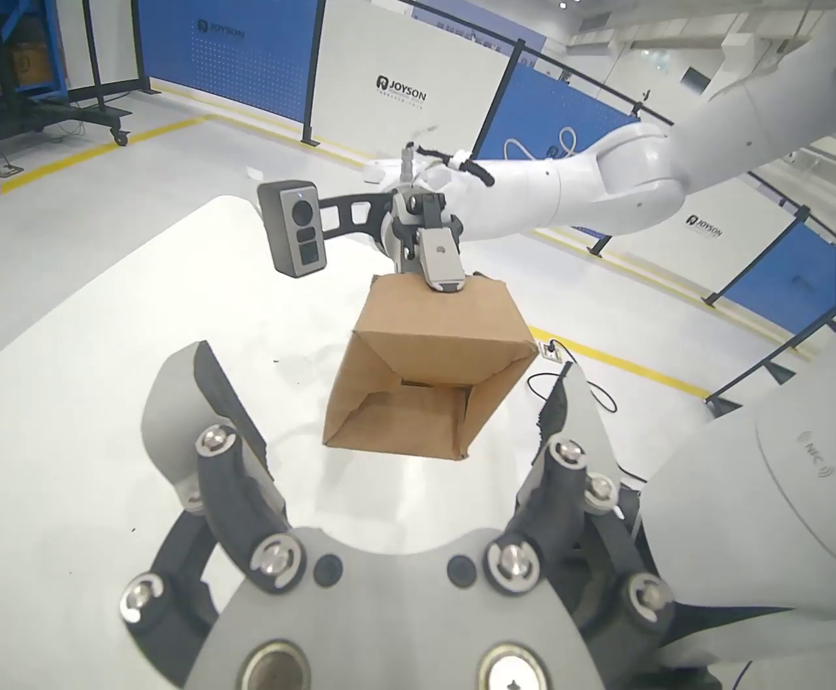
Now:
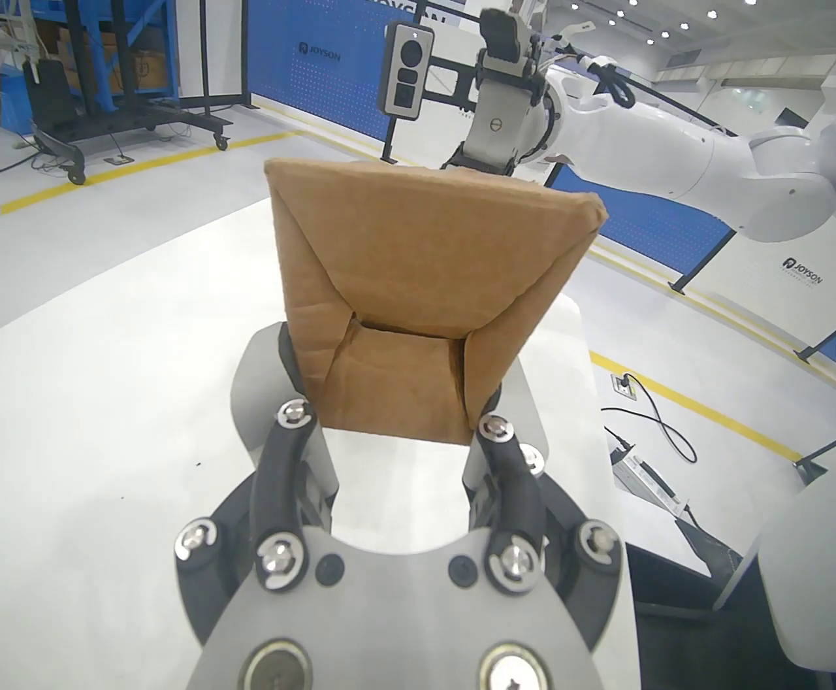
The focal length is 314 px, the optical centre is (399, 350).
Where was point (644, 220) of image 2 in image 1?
hidden
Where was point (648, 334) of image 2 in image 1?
[570, 299]
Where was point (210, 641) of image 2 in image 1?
on the gripper
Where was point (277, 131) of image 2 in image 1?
[183, 117]
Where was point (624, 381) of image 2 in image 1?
[551, 347]
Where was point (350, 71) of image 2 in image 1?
[257, 48]
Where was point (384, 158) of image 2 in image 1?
[305, 140]
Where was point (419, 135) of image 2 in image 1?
[336, 114]
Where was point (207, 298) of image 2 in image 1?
[116, 357]
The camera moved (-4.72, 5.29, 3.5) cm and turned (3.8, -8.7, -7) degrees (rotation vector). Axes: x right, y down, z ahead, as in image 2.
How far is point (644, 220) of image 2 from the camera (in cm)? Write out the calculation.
Match in image 1: hidden, so can't triangulate
Depth by eye ~ 245.9 cm
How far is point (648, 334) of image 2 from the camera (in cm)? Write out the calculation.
Match in image 1: (570, 299)
Lens distortion: too large to triangulate
Depth by eye ~ 193.5 cm
